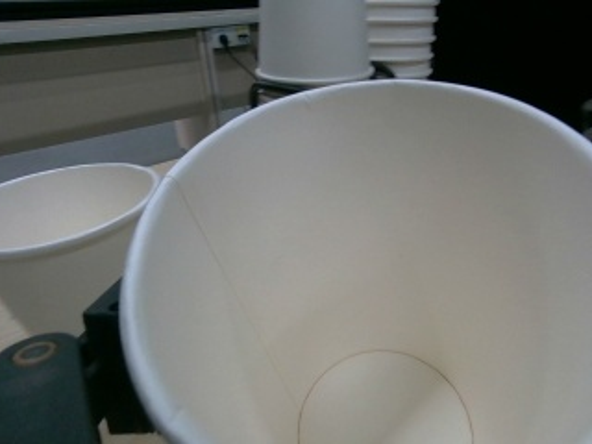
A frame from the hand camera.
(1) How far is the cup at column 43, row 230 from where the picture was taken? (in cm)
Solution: 21.8 centimetres
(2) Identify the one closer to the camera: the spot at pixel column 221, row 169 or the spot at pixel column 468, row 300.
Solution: the spot at pixel column 221, row 169
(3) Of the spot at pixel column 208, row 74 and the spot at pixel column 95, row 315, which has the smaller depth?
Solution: the spot at pixel column 95, row 315
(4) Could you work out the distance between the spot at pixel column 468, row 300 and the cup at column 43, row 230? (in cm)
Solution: 20.9 centimetres
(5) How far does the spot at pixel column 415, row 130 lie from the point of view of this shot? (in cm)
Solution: 9.5 centimetres
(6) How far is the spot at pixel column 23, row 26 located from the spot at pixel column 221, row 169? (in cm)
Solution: 160.8 centimetres
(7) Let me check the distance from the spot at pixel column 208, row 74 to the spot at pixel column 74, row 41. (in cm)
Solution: 46.8 centimetres
